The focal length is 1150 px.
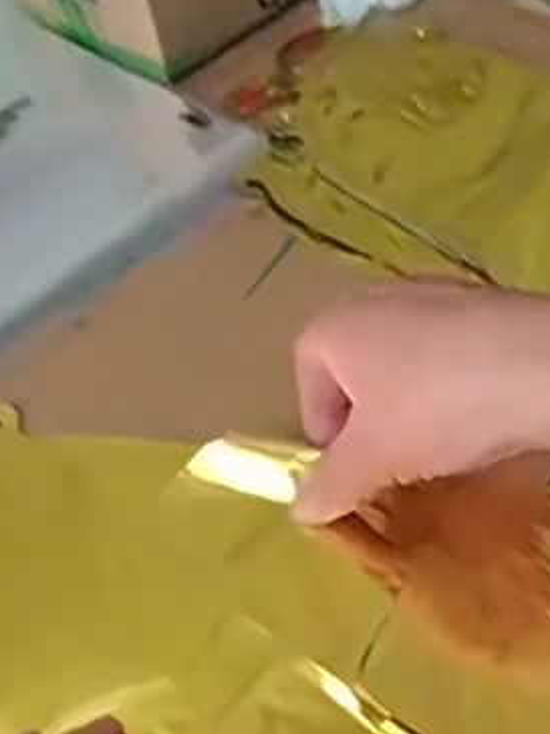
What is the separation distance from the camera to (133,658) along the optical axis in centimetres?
38.8

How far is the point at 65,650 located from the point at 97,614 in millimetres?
16

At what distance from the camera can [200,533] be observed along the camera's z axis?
40.9 cm

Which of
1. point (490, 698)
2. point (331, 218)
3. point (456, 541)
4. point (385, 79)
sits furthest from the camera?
point (385, 79)

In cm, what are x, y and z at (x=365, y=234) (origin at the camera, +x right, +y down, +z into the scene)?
(4.0, -5.7, 50.6)

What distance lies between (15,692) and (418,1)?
0.423 metres

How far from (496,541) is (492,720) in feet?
0.223

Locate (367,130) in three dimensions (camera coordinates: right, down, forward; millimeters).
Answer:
(44, -112, 555)

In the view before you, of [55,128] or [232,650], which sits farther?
[55,128]

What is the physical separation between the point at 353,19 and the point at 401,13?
26mm

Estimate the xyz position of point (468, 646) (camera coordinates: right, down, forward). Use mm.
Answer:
(64, 92, 373)

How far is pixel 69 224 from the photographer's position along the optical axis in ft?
2.029

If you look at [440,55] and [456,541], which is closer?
[456,541]

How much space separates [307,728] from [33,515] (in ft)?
0.446

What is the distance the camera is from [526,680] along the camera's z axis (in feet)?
1.189

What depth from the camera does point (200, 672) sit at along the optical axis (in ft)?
1.241

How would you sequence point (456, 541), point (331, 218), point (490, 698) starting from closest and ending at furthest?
point (490, 698) < point (456, 541) < point (331, 218)

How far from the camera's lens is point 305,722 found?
359 mm

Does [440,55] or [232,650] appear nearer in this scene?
[232,650]

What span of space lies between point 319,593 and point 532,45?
334 mm

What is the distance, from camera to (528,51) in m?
0.587

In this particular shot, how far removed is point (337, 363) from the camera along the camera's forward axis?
38.1 cm

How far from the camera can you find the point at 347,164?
548 millimetres
